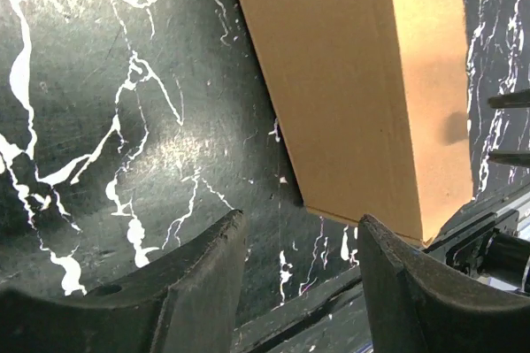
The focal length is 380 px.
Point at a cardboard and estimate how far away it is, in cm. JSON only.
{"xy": [356, 19], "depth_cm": 17.2}
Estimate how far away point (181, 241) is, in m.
0.234
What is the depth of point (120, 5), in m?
0.188
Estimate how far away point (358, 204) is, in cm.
23.7
